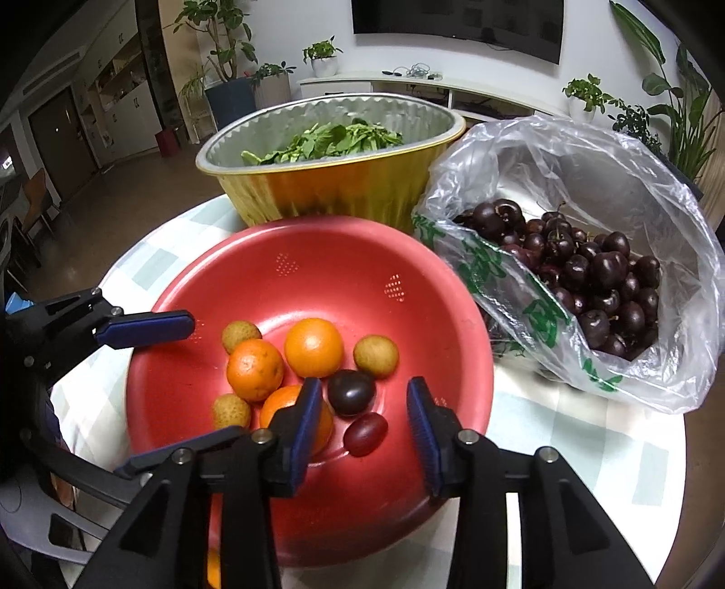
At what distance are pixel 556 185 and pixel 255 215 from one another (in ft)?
0.829

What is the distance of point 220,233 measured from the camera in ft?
0.886

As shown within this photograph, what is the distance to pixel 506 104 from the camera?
1.189 meters

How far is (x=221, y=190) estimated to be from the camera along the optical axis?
4.283 ft

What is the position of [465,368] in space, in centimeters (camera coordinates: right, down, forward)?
(4.5, 2.4, 11.6)

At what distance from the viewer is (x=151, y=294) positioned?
0.739ft

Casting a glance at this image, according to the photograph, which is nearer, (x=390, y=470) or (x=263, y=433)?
(x=263, y=433)

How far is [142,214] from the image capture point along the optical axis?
51.68 inches

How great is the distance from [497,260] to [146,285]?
0.325m

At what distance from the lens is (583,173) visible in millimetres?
147

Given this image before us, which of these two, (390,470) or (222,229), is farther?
(222,229)

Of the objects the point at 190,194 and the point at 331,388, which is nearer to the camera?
the point at 331,388

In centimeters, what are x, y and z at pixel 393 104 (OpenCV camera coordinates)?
(3.6, -25.4, 26.4)

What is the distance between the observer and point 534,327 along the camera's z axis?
13.3 centimetres

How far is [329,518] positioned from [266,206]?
7.65 inches

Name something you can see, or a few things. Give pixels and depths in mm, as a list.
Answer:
- small red tomato (365, 434): 138 mm
- dark plum (351, 392): 144 mm
- red bowl (435, 281): 143 mm

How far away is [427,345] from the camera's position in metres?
0.151

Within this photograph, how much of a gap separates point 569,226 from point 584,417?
16.7 centimetres
